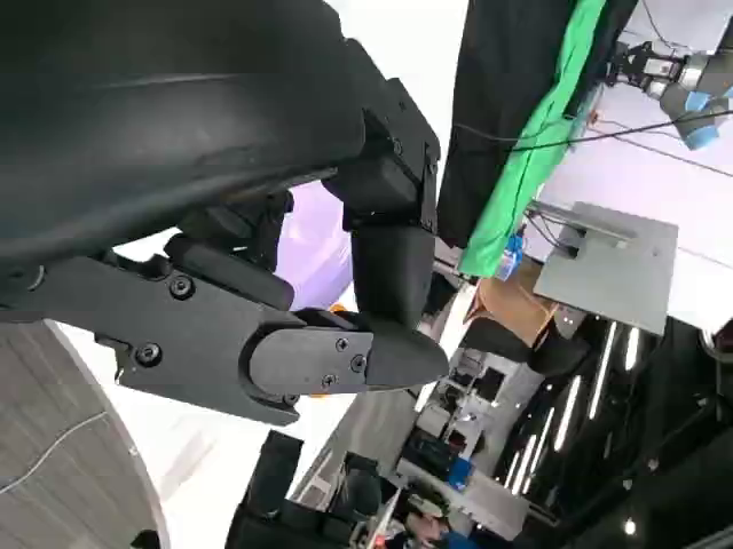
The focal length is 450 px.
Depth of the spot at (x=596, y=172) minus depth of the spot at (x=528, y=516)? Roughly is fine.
-2.8 meters
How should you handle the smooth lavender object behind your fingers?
Close your fingers on it gently and keep a steady grip so its smooth surface doesn't slip.
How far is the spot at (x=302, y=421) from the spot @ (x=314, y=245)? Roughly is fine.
0.3 meters
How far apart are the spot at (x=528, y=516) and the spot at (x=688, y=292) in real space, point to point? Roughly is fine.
3.7 meters
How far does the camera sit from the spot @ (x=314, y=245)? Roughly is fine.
0.4 meters
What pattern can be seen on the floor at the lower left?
The grey floor has a wood-plank look with lines running along it.
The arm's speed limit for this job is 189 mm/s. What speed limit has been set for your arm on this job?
The arm's speed limit is set to 189 mm/s.
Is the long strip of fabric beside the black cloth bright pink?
No, it's green.
